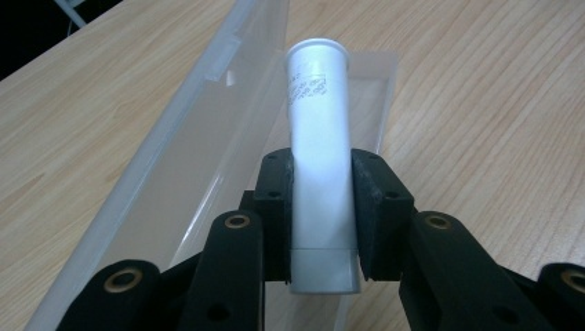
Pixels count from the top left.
Please work out how wide the white tube at (x=323, y=250) is.
About 0.7 inches.
